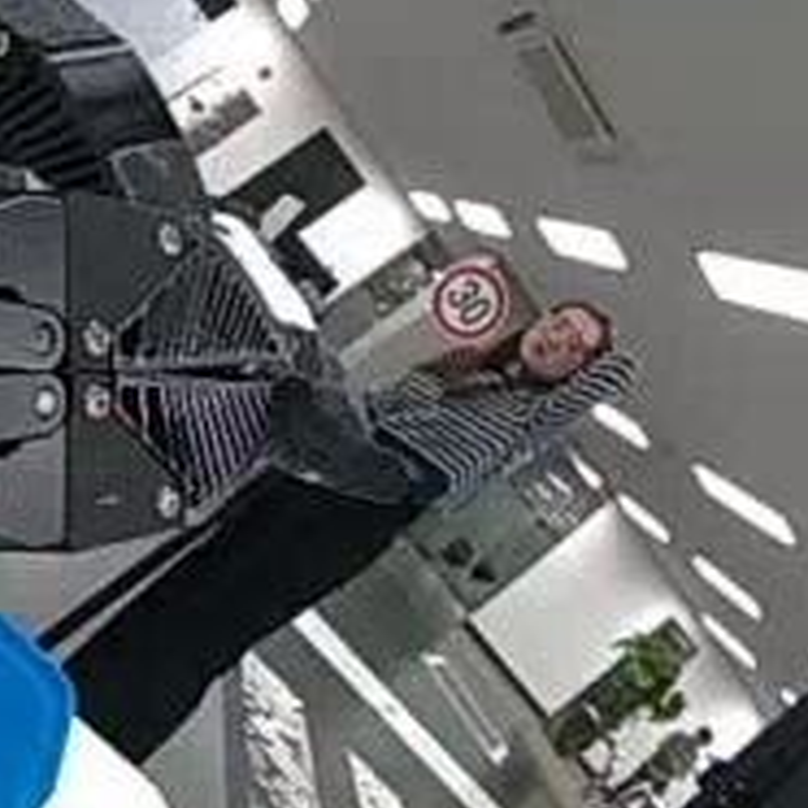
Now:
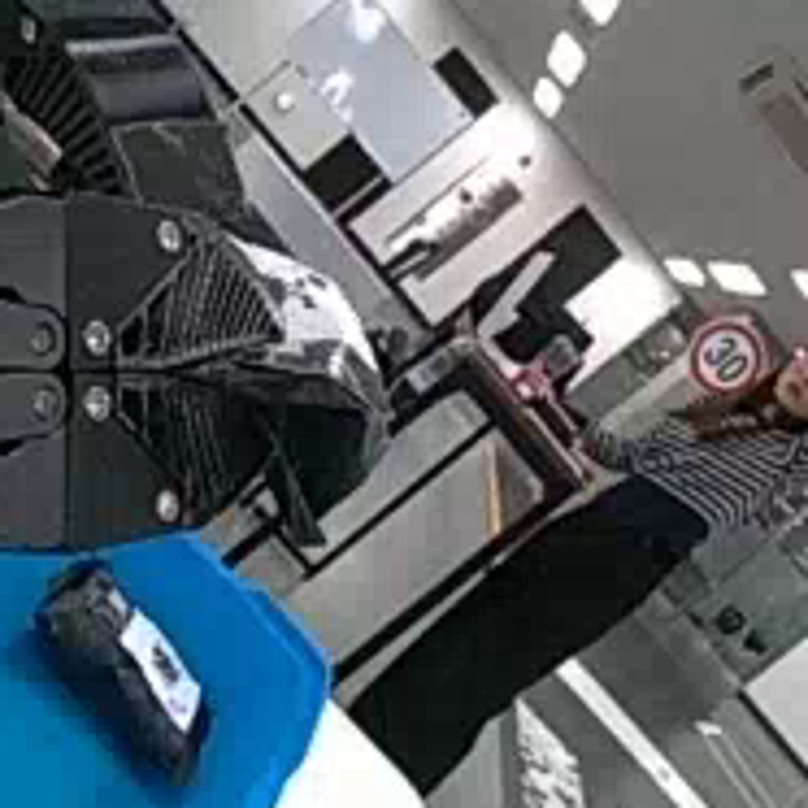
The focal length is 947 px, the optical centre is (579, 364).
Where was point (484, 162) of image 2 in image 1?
[218, 70]
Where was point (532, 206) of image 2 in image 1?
[270, 123]
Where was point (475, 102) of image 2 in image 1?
[210, 2]
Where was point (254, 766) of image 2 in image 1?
out of view
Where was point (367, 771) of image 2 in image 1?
[112, 784]
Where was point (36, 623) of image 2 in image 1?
out of view
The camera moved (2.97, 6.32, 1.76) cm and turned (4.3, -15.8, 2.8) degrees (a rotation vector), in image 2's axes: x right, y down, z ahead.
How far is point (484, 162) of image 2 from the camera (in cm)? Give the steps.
Match in image 1: (218, 70)
Lens distortion: small
Without the rotation = (218, 70) rotated by (-4.3, 15.8, -2.8) degrees = (488, 173)
Parallax in y = 173 − 162 = 11 px
Pixels from centre = 173 − 364 = -191 px
Depth = (focal length × move down − pixels from centre × move ahead) / parallax = (947 × 6.32 − (-191) × 1.76) / 11 = (5985.04 − (-336.16)) / 11 = 6321.2 / 11 = 574.7 cm
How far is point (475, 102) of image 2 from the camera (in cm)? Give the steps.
Match in image 1: (210, 2)
Lens distortion: small
Without the rotation = (210, 2) rotated by (-4.3, 15.8, -2.8) degrees = (479, 113)
Parallax in y = 113 − 102 = 11 px
Pixels from centre = 113 − 364 = -251 px
Depth = (focal length × move down − pixels from centre × move ahead) / parallax = (947 × 6.32 − (-251) × 1.76) / 11 = (5985.04 − (-441.76)) / 11 = 6426.8 / 11 = 584.3 cm
